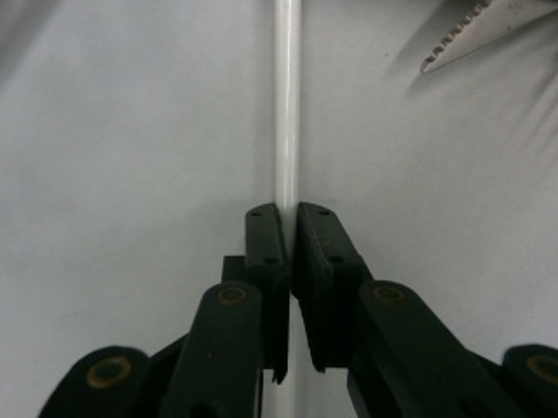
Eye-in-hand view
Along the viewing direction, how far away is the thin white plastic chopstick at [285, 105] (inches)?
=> About 4.2 inches.
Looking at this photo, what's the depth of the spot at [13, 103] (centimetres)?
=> 10.2 centimetres.
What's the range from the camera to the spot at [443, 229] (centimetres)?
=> Depth: 11.8 centimetres.
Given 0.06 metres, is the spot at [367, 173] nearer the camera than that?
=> No.
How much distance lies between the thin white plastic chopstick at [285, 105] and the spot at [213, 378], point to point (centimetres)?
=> Approximately 7.9 centimetres.
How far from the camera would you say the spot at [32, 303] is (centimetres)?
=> Estimated at 10.9 centimetres.
